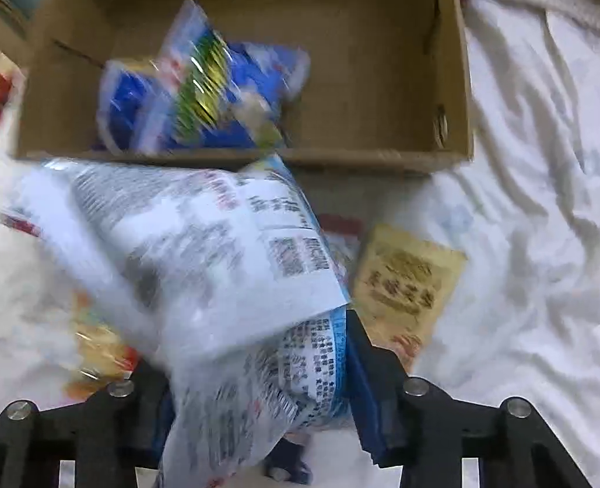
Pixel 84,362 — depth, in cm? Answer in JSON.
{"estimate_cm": 18.9}
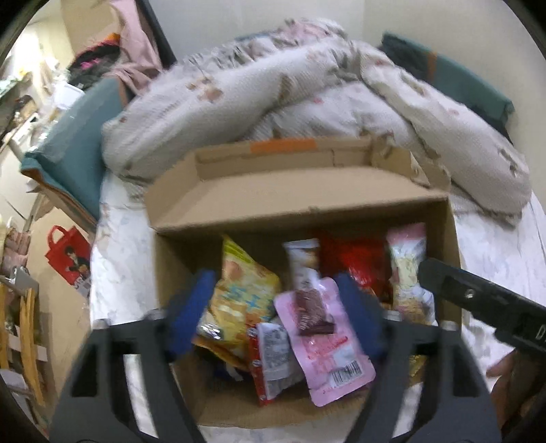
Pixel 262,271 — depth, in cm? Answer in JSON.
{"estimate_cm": 17.6}
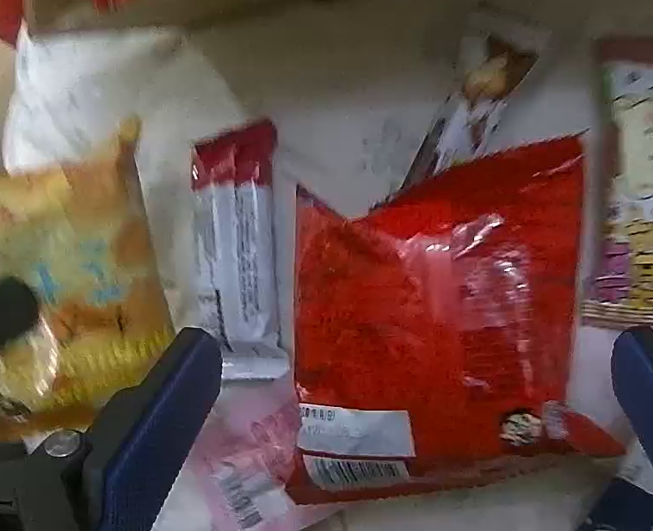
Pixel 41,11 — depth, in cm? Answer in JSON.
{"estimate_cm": 16.8}
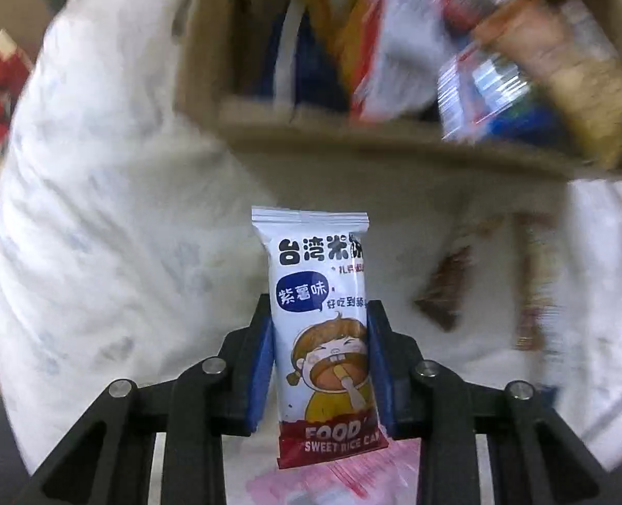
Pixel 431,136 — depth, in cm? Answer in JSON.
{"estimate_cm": 13.2}
